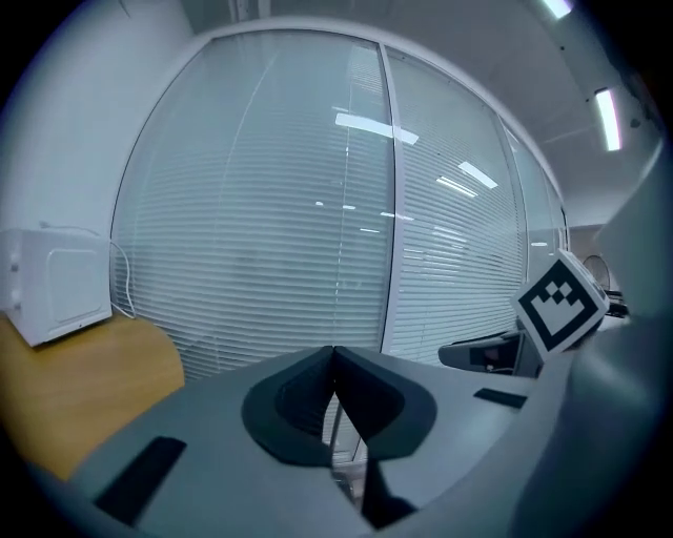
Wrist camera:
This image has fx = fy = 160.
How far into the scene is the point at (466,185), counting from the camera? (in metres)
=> 0.499 m
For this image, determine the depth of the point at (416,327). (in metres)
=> 0.472 m
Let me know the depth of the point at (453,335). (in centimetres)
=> 50.6 cm
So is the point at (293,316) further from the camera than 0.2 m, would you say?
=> Yep
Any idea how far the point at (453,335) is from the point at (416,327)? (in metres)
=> 0.208 m
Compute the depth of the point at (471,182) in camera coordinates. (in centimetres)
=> 50.5 cm
